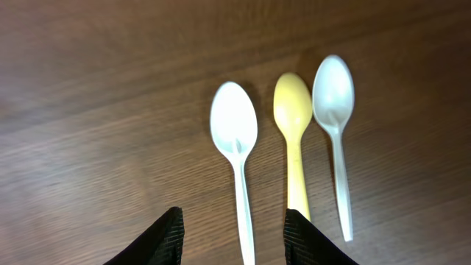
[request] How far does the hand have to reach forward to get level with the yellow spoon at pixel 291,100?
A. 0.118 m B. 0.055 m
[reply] A. 0.118 m
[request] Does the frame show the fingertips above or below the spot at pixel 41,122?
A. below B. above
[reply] A. below
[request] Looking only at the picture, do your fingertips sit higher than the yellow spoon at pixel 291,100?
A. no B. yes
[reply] A. no
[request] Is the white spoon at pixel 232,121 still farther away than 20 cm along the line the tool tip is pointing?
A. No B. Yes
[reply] A. No
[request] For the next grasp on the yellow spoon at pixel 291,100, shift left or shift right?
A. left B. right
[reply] B. right
